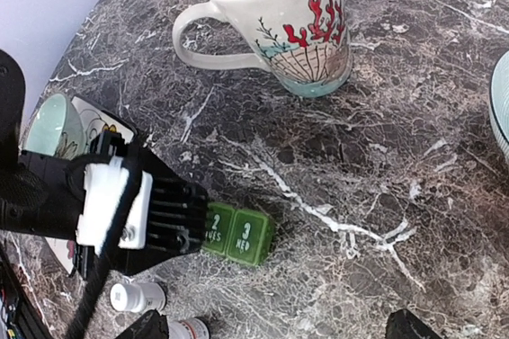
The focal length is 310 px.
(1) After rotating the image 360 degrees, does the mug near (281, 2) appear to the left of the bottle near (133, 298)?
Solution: No.
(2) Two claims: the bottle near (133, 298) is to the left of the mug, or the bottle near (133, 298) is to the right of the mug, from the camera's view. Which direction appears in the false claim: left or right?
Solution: Right.
